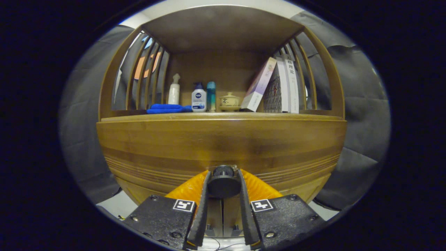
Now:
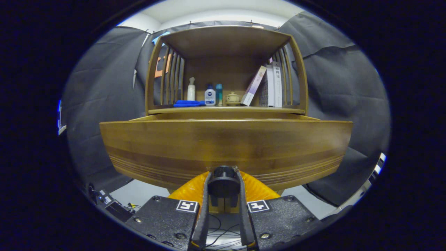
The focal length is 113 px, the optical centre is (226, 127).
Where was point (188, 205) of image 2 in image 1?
on the gripper
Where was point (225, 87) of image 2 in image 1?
[219, 87]
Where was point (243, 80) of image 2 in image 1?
[243, 78]
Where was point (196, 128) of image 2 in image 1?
moved
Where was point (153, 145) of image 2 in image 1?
moved
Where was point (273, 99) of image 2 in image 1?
[288, 102]
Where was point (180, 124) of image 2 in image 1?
moved
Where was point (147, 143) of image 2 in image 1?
moved
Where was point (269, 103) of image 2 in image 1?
[283, 107]
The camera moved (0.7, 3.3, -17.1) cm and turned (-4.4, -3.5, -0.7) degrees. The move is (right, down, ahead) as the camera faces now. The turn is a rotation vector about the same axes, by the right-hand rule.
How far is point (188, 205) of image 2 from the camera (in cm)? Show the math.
Same point in image 1: it moves with the camera, so can't triangulate
Estimated depth ≈ 5.9 cm
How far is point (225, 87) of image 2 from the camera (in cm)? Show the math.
Same point in image 1: (219, 87)
Lens distortion: too large to triangulate
Estimated depth ≈ 61.6 cm
